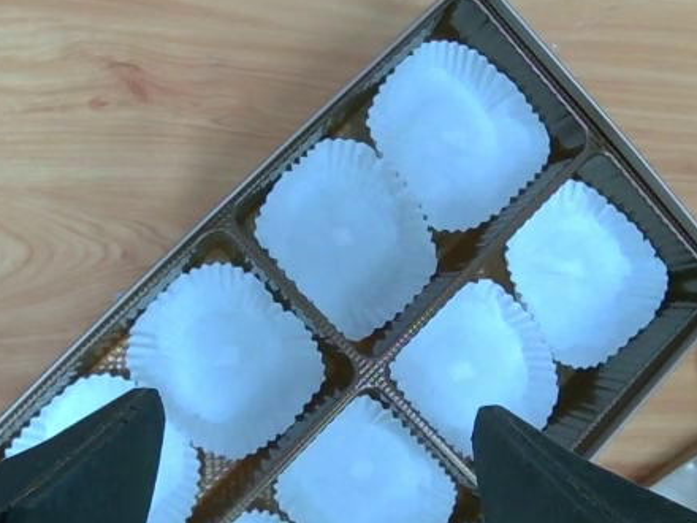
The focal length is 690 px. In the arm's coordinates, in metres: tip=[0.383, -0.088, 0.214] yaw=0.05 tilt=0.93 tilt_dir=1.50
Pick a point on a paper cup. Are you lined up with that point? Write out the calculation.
Paper cup: pixel (458, 132)
Where the gripper would land if lowered straight down: (259, 382)
Error right in the picture ≈ 0.100 m
Error up in the picture ≈ 0.130 m
Picture right, in the arm's axes = (cos(yaw), sin(yaw)) = (cos(0.05), sin(0.05)) = (0.999, 0.050)
Picture up, in the arm's axes = (-sin(yaw), cos(yaw)) = (-0.050, 0.999)
Move = error right × picture right + error up × picture up = 0.100 × (0.999, 0.050) + 0.130 × (-0.050, 0.999) = (0.093, 0.135) m
New position = tip + move = (0.383, -0.088) + (0.093, 0.135) = (0.476, 0.047) m
Distance to move = √(0.093² + 0.135²) = 0.164 m
Lined up (within 0.02 m)? 0.164 ≥ 0.02, so no
